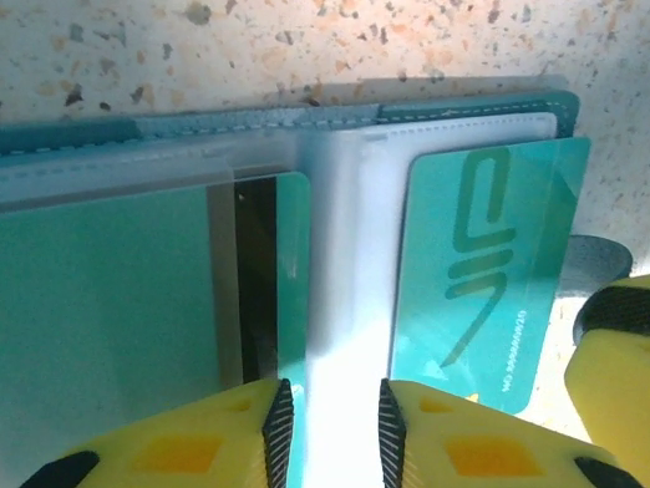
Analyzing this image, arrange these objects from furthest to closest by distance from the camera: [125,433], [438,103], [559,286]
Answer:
[559,286]
[438,103]
[125,433]

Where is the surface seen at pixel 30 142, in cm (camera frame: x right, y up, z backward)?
(-4.4, 1.5, -7.1)

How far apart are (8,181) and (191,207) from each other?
25 mm

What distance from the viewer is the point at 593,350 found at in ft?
0.329

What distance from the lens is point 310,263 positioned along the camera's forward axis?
94mm

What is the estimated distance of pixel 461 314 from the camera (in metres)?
0.118

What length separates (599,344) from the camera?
9.9 centimetres

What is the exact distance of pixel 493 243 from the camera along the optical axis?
0.113 metres

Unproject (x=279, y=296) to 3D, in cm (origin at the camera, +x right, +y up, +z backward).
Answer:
(-0.9, -1.0, -9.2)

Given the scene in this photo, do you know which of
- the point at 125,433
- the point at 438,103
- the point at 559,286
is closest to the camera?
the point at 125,433

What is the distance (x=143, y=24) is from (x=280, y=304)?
0.053 m

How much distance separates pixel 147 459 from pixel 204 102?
55 millimetres

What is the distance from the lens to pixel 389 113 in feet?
0.318

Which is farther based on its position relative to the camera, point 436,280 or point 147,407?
point 436,280

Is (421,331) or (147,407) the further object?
(421,331)

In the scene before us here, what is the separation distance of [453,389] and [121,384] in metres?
0.083

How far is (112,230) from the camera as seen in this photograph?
7.3 cm

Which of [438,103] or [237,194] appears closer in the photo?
[237,194]

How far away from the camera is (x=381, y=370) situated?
113 millimetres

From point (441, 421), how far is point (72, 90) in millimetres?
74

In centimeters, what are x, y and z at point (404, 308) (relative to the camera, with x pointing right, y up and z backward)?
(1.7, -1.4, -10.8)

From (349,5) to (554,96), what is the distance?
6.2 centimetres

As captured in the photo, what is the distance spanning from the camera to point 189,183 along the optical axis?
7.7 centimetres
